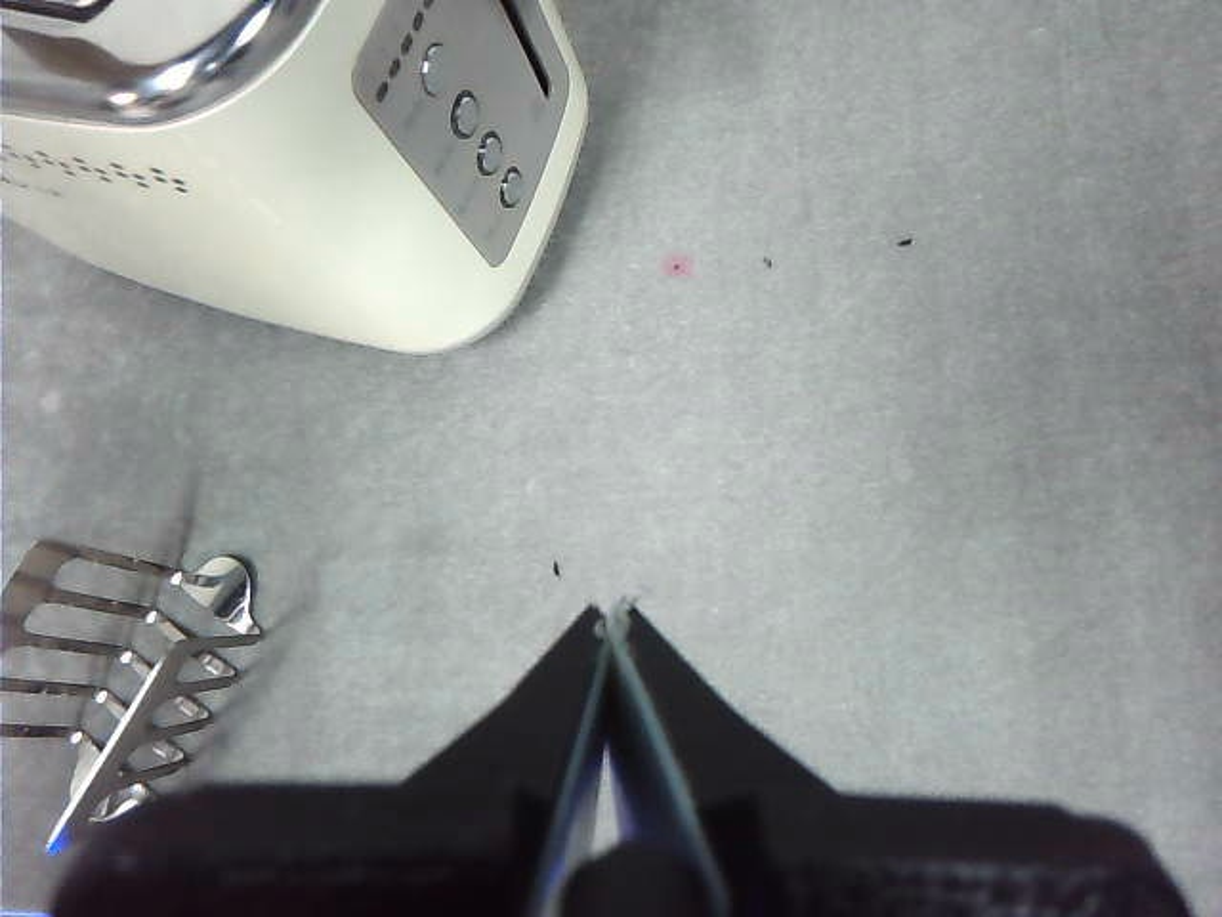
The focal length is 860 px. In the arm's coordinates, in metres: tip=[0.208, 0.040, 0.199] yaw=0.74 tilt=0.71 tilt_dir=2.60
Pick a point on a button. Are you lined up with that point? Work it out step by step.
Button: at (489, 157)
Where the gripper would land if it went straight down: (743, 685)
Error right in the image ≈ -0.070 m
Error up in the image ≈ 0.165 m
Image right, in the arm's axes = (cos(yaw), sin(yaw)) = (cos(0.74), sin(0.74)) = (0.738, 0.674)
Image up, in the arm's axes = (-sin(yaw), cos(yaw)) = (-0.674, 0.738)
Move = error right * image right + error up * image up = -0.070 * (0.738, 0.674) + 0.165 * (-0.674, 0.738) = (-0.163, 0.075) m
New position = tip + move = (0.208, 0.040) + (-0.163, 0.075) = (0.045, 0.115) m
Distance to move = sqrt((-0.163)^2 + 0.075^2) = 0.179 m
Lined up (within 0.02 m)? 0.179 >= 0.02, so no
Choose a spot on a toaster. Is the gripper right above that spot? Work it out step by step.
Toaster: at (346, 170)
Where the gripper would land if it went straight down: (743, 685)
Error right in the image ≈ -0.089 m
Error up in the image ≈ 0.128 m
Image right, in the arm's axes = (cos(yaw), sin(yaw)) = (cos(0.74), sin(0.74)) = (0.738, 0.674)
Image up, in the arm's axes = (-sin(yaw), cos(yaw)) = (-0.674, 0.738)
Move = error right * image right + error up * image up = -0.089 * (0.738, 0.674) + 0.128 * (-0.674, 0.738) = (-0.152, 0.034) m
New position = tip + move = (0.208, 0.040) + (-0.152, 0.034) = (0.056, 0.074) m
Distance to move = sqrt((-0.152)^2 + 0.034^2) = 0.156 m
Lined up (within 0.02 m)? 0.156 >= 0.02, so no
